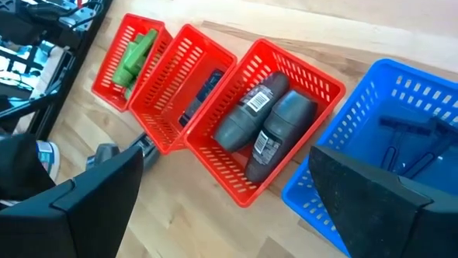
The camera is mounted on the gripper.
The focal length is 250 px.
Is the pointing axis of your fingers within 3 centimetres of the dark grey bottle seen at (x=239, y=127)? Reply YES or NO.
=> NO
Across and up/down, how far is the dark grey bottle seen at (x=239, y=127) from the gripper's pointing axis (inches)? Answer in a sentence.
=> In the tool frame, pointing the fingers straight at the dark grey bottle seen at (x=239, y=127) calls for a shift of 1 inch to the right and 2 inches down.
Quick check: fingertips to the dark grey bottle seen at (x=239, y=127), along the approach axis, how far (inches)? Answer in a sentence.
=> Projected onto the approach axis, the distance from the fingertips to the dark grey bottle seen at (x=239, y=127) comes to 7 inches.
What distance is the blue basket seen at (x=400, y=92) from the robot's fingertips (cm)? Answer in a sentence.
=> From the end effector fingertips to the blue basket seen at (x=400, y=92) it is 21 centimetres.
